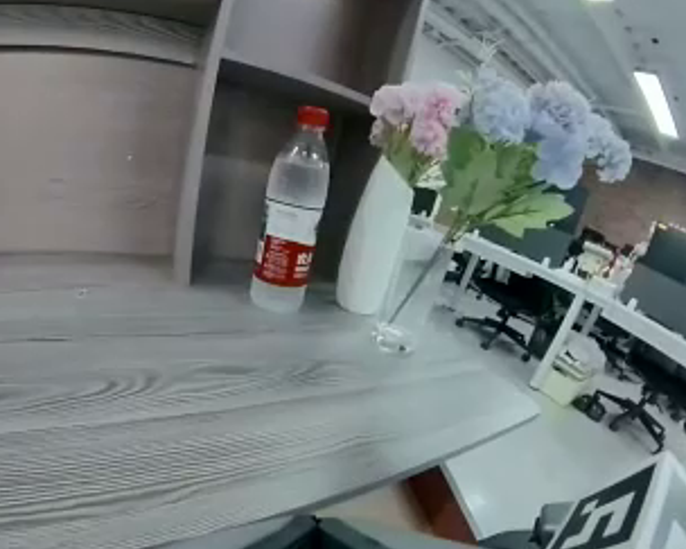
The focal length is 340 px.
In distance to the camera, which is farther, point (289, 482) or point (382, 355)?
point (382, 355)

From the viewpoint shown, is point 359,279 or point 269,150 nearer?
point 359,279

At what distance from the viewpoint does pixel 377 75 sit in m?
0.51

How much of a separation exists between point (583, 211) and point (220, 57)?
241.8 centimetres

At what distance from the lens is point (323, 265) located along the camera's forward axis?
0.59m

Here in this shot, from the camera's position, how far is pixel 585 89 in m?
3.60

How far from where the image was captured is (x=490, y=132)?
0.24 meters

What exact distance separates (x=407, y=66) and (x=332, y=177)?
0.21 meters

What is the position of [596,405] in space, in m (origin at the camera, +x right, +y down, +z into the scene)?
(1.834, 0.837, 2.016)

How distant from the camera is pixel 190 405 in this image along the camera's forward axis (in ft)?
0.68

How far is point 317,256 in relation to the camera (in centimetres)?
59.7

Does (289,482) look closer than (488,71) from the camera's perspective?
Yes

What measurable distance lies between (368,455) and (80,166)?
1.642ft

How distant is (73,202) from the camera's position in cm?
40.1

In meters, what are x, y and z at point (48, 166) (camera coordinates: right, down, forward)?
(-0.384, -0.166, 0.370)

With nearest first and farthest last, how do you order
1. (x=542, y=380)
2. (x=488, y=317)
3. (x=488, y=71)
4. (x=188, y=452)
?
1. (x=188, y=452)
2. (x=488, y=71)
3. (x=542, y=380)
4. (x=488, y=317)

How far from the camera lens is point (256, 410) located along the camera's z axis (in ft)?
0.73

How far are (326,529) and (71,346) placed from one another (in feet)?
0.86

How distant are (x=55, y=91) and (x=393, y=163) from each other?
0.44m

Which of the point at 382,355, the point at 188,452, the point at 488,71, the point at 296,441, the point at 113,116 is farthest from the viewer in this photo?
the point at 113,116

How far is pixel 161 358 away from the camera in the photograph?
24.9 centimetres

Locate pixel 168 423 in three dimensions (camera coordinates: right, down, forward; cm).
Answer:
(-11.2, 9.1, 18.5)

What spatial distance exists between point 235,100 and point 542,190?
0.42 metres
